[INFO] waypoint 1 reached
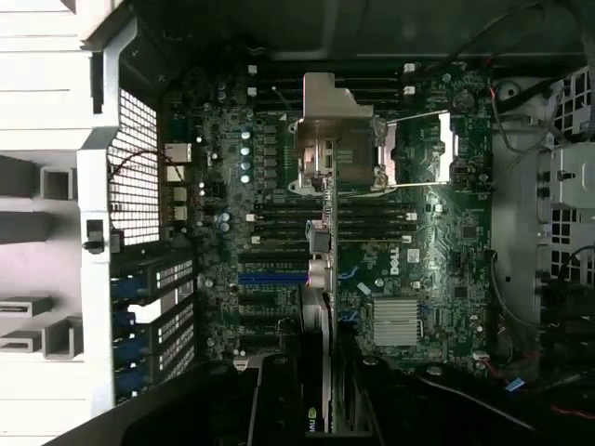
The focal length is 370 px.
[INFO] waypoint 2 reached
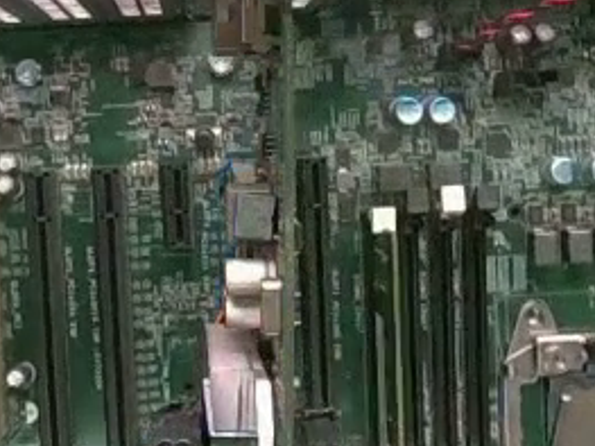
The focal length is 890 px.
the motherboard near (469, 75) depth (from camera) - 277 millimetres.
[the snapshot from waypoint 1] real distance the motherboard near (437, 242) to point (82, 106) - 382 millimetres.
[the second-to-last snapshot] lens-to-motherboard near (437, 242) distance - 348 millimetres.
